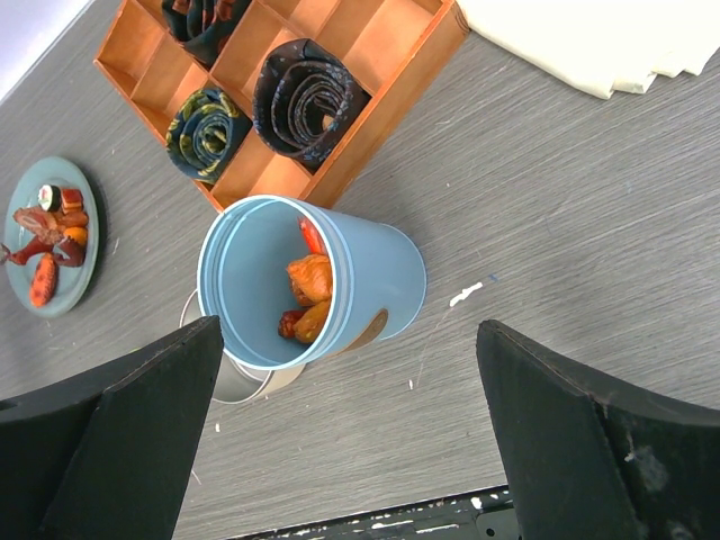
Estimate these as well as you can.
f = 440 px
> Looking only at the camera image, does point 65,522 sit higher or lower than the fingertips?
lower
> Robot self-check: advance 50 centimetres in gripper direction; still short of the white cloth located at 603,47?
no
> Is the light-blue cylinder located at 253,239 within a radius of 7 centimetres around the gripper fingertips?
no
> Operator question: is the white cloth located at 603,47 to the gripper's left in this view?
no
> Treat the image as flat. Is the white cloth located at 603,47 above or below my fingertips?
above
